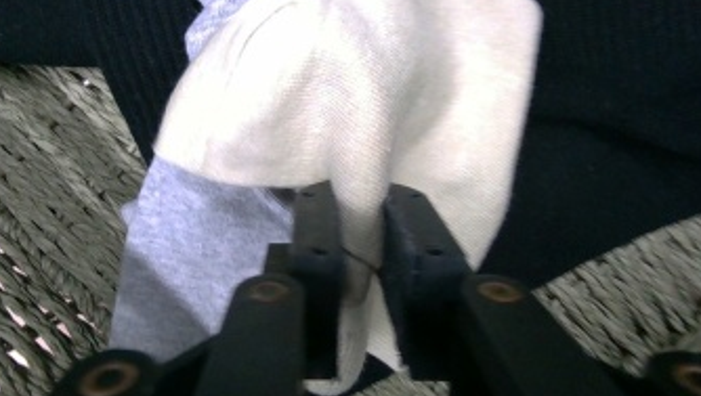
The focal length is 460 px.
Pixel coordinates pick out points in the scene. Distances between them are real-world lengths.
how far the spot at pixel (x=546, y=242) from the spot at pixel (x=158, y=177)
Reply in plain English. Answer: The distance is about 11.4 cm.
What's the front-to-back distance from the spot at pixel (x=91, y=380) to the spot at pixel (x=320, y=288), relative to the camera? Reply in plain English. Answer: 2.2 cm more distance.
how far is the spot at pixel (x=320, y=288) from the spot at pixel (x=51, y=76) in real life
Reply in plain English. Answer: I'd say 12.1 cm.
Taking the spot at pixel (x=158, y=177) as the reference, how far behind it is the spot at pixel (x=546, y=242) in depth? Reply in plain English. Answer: About 4.1 cm.
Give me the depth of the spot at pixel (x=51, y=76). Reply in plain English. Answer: 13.8 cm.
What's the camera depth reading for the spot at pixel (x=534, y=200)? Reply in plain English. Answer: 14.1 cm from the camera.
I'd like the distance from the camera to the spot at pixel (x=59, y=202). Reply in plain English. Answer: That's 14.5 cm.
